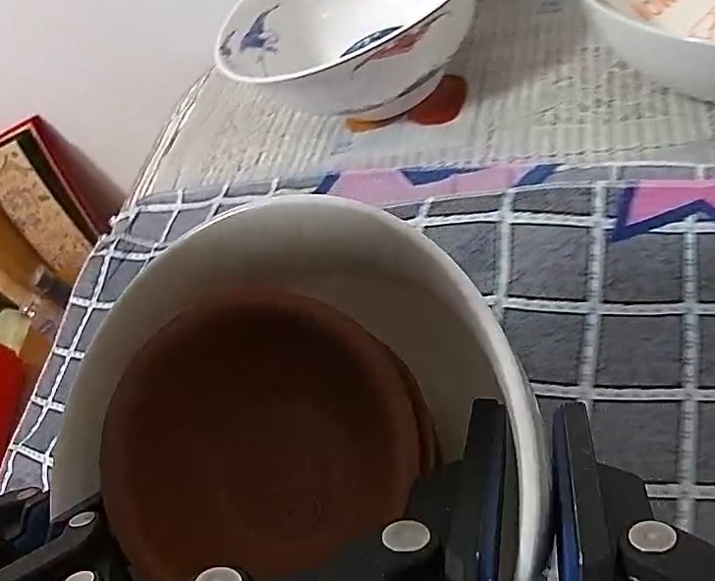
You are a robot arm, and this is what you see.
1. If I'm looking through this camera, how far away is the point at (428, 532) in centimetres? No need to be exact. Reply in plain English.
8 cm, roughly.
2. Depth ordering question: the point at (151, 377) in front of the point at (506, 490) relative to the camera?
No.
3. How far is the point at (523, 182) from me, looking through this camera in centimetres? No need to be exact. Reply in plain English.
28 cm or so.
